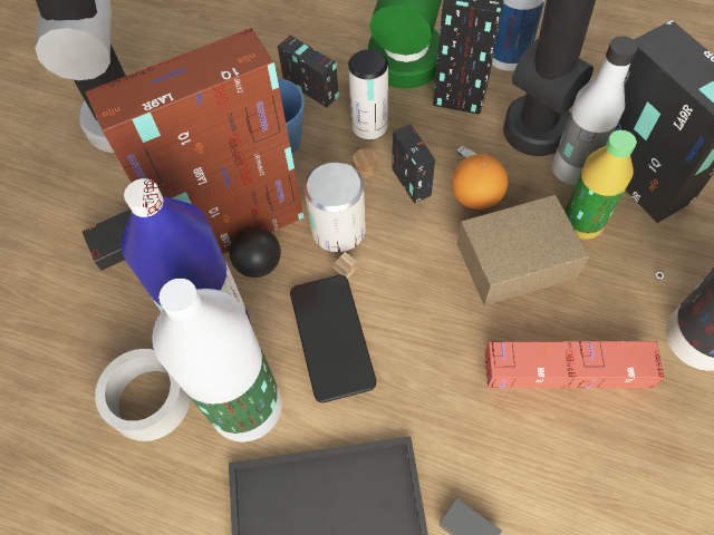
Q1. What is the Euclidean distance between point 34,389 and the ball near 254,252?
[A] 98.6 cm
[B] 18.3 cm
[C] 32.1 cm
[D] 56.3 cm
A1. [C] 32.1 cm

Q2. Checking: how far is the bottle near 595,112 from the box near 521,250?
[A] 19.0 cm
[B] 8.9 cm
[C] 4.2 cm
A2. [A] 19.0 cm

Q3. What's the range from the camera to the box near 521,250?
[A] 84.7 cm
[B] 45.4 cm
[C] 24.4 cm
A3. [A] 84.7 cm

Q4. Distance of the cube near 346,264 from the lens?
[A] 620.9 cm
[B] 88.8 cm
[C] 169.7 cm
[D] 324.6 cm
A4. [B] 88.8 cm

